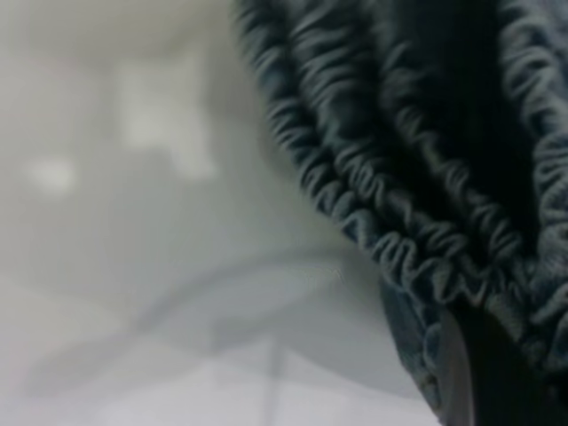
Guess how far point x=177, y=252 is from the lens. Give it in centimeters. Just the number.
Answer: 24
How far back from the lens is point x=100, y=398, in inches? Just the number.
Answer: 9
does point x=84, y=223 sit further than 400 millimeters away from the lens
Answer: no
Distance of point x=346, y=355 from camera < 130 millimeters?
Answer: no
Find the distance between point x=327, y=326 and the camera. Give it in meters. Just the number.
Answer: 0.27
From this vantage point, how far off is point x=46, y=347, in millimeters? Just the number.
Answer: 227
